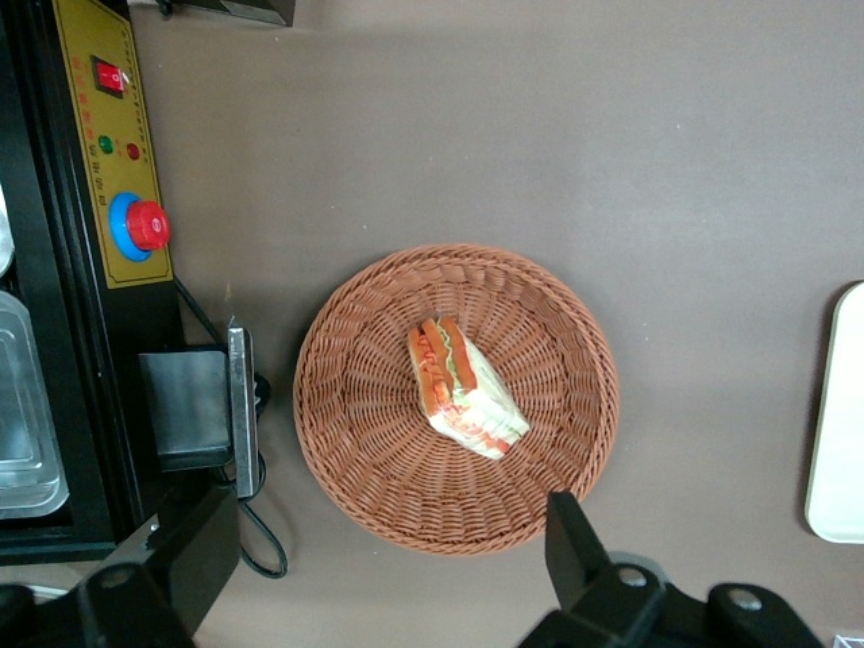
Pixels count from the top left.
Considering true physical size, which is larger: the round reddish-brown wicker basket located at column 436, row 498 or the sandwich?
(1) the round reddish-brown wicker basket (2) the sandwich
1
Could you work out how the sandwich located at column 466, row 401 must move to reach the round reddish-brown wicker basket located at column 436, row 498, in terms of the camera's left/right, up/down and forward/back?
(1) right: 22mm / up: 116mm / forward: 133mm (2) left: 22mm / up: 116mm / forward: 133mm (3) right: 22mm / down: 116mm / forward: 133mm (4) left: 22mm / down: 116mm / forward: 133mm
4
